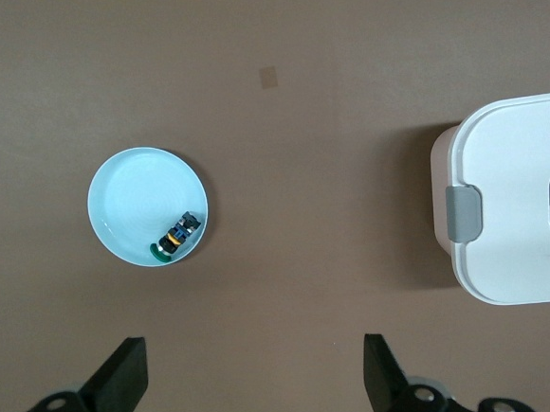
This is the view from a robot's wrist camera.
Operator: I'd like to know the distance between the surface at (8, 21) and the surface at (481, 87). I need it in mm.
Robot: approx 698 mm
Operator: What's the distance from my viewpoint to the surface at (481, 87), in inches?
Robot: Roughly 20.6 in.
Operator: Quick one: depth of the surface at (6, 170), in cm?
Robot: Around 57.9 cm.
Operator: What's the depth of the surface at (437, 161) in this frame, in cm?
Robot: Around 47.8 cm.
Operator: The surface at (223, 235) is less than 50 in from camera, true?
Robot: Yes.
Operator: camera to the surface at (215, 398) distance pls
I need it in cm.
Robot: Approximately 63.0 cm.
